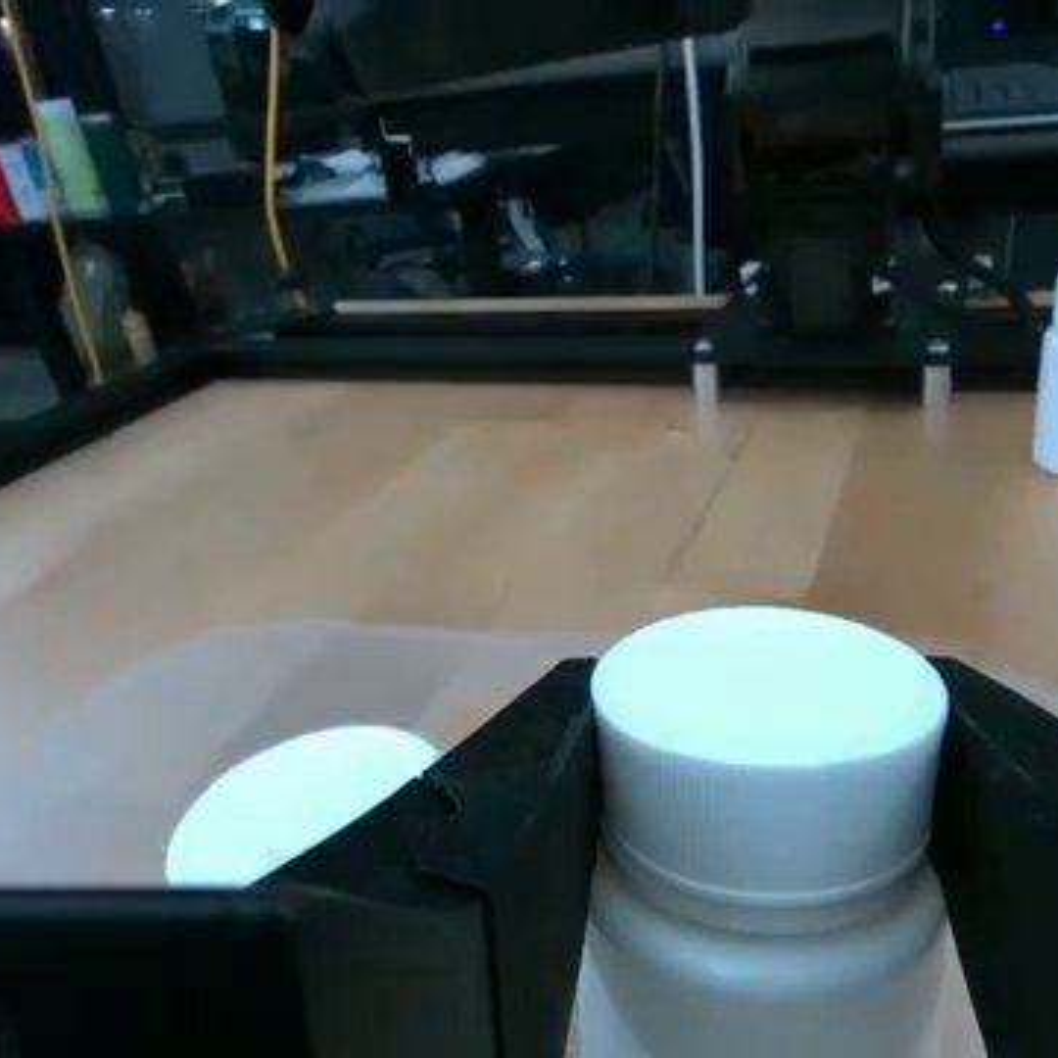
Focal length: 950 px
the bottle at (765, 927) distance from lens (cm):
9
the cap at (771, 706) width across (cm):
3
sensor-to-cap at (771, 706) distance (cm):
9
